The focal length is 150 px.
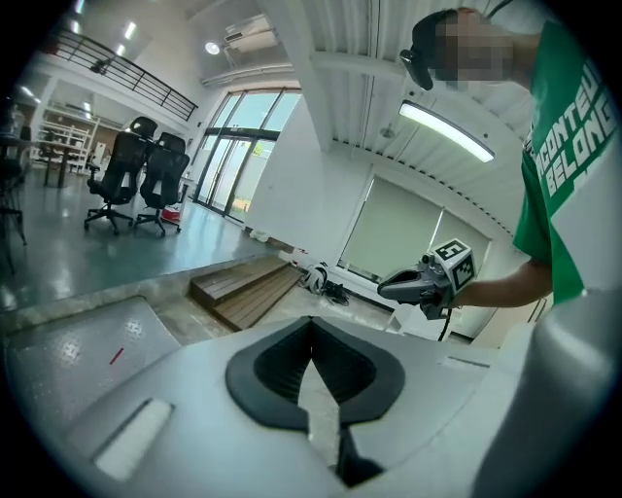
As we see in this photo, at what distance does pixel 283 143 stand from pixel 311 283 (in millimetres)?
3233

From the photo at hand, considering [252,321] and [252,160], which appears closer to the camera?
[252,321]

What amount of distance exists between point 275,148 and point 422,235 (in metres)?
3.950

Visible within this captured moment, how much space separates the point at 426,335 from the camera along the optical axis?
1746 mm

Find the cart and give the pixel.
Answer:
[78,349]

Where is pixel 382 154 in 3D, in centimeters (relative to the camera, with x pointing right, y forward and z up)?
(148.1, 251.7, 186.2)

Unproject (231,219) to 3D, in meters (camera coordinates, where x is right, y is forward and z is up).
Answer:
(-2.160, 3.775, 0.735)

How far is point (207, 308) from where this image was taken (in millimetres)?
1112

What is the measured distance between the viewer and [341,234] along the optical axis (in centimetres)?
298.2

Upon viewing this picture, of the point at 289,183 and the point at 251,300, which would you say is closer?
the point at 251,300

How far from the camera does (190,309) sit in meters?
1.022

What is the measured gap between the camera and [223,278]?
1401 millimetres

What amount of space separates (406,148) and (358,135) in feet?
2.952

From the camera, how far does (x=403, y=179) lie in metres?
2.624

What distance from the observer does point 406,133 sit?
1635 mm

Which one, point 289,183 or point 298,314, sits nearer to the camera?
point 298,314

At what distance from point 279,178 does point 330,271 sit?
7.867 feet

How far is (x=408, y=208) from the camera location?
109.14 inches
